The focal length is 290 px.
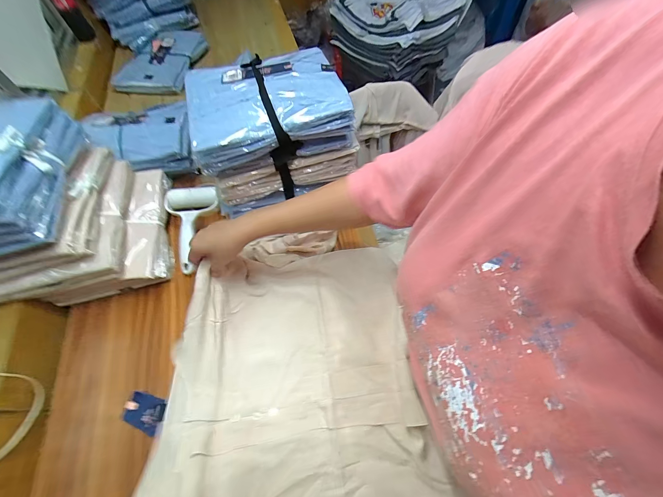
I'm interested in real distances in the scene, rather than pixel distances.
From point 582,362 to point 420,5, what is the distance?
1.76 m

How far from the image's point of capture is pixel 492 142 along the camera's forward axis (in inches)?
8.48

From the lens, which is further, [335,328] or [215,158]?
[335,328]

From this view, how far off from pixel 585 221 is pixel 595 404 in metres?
0.09

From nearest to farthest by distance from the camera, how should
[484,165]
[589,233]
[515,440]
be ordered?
[589,233]
[515,440]
[484,165]

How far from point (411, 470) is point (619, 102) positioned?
47.5cm

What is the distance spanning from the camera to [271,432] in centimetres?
44.8

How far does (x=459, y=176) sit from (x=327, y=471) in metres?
0.43

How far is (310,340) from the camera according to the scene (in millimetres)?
516

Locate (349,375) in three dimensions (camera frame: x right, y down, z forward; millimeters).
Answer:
(30, 207, 480)

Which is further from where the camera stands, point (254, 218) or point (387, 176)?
point (254, 218)

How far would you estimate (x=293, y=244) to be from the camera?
57.7 cm

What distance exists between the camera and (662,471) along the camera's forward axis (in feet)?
0.42

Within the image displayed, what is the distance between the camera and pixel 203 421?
0.45m

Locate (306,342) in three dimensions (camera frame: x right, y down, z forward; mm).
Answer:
(-44, 164, 515)

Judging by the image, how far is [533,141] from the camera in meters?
0.19

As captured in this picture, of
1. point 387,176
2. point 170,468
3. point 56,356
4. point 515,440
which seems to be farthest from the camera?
point 56,356

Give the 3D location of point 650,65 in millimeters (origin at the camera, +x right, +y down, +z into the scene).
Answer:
(162, -93, 149)

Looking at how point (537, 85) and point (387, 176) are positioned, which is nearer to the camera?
point (537, 85)

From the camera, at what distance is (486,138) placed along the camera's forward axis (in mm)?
221

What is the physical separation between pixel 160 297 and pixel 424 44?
5.335 ft

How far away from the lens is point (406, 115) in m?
1.09

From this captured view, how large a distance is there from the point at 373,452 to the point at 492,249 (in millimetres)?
375
